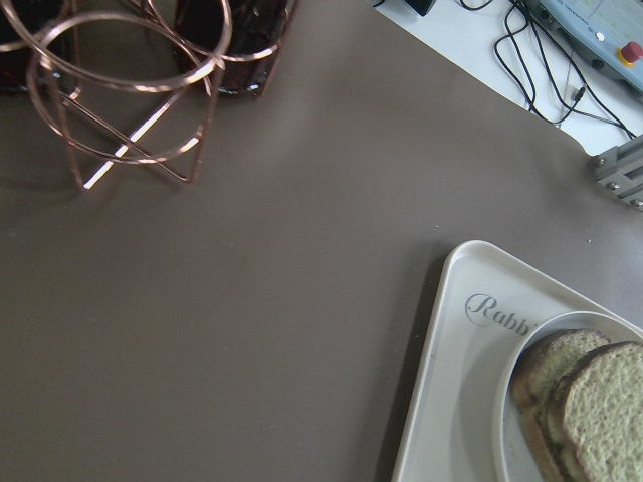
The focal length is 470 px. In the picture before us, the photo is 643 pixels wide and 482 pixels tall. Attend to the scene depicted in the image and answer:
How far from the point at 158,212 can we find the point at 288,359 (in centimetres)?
12.2

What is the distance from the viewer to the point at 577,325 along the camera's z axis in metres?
0.365

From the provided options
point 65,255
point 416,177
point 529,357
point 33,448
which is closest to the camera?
point 33,448

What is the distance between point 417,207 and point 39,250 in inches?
10.03

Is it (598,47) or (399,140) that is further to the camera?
(598,47)

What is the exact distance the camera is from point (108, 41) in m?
0.304

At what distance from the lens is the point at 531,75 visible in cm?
64.8

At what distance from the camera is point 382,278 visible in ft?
1.088

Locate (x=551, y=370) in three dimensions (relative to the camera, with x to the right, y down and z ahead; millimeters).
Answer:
(164, 91, 335)

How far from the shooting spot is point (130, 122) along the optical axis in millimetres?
296

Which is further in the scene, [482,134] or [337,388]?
[482,134]

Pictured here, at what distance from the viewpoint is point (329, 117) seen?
358 millimetres

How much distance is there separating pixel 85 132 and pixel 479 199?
29.7 centimetres

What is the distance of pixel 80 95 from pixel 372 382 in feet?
0.847

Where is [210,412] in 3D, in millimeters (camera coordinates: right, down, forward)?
(-63, 95, 264)

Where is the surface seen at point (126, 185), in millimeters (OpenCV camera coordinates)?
(-119, -36, 285)

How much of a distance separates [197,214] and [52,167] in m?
0.086

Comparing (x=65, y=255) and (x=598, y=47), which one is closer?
(x=65, y=255)

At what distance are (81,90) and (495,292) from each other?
0.323 meters

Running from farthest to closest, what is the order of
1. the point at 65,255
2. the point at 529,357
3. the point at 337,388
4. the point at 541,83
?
1. the point at 541,83
2. the point at 529,357
3. the point at 337,388
4. the point at 65,255

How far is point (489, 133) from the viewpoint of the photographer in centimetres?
41.9

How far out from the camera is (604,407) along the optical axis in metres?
0.314

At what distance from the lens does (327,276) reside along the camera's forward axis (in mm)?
316
